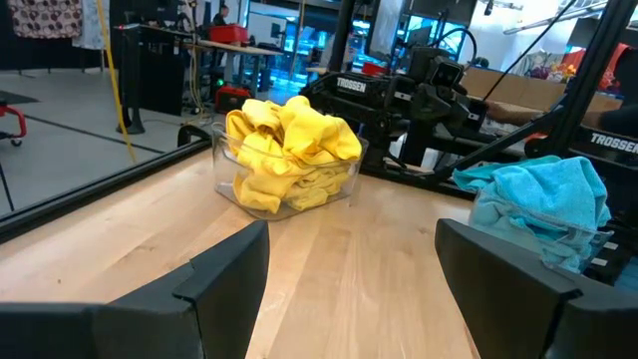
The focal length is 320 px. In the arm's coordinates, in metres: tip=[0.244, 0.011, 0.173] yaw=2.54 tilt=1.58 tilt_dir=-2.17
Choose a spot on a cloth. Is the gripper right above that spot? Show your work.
Cloth: pixel (295, 148)
Where the gripper would land: below the picture
Offset right in the picture ≈ -0.038 m
Offset up in the picture ≈ 0.361 m
Picture right, in the arm's axes = (cos(yaw), sin(yaw)) = (cos(2.54), sin(2.54)) = (-0.824, 0.566)
Picture up, in the arm's axes = (-sin(yaw), cos(yaw)) = (-0.566, -0.824)
Move = offset right · picture right + offset up · picture up = -0.038 · (-0.824, 0.566) + 0.361 · (-0.566, -0.824) = (-0.173, -0.319) m
Goal = tip + move = (0.244, 0.011) + (-0.173, -0.319) = (0.071, -0.308) m
Length of the move = √((-0.173)² + (-0.319)²) = 0.363 m
Lined up (within 0.02 m)? 0.363 ≥ 0.02, so no
